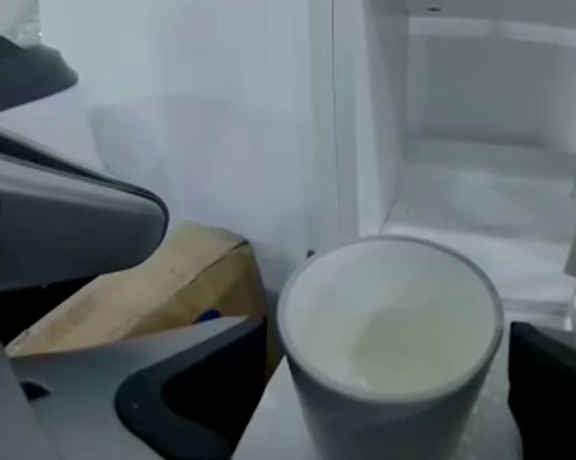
Q1. What's the distance to the point at [174, 200] from the camera position?
A1. About 75.1 cm

Q2. Checking: how far is the point at [178, 69] from my camera right now?
A2. About 54.4 cm

Q3. Camera distance of the point at [174, 144]?
A3. About 65.2 cm

Q4. Distance of the point at [302, 233] from the lens?
A4. About 57.9 cm

